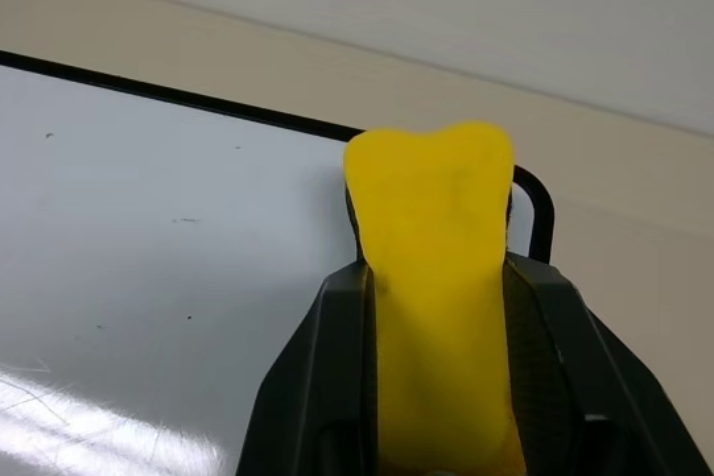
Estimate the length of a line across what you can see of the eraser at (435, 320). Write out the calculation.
Actual size ≈ 6.7 cm
Edge pixels: (427, 132), (442, 473)
Size in the image = √((442 - 427)² + (473 - 132)²) = 341 px
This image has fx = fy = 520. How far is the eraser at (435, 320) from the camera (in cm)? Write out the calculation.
Distance from the camera = focal length × actual size / size in the image = 520 × 6.7 / 341 = 10.2 cm
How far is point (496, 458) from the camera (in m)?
0.087
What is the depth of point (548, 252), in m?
0.139
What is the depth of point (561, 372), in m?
0.067
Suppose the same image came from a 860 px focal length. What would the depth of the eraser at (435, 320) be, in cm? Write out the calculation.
Distance from the camera = focal length × actual size / size in the image = 860 × 6.7 / 341 = 16.9 cm
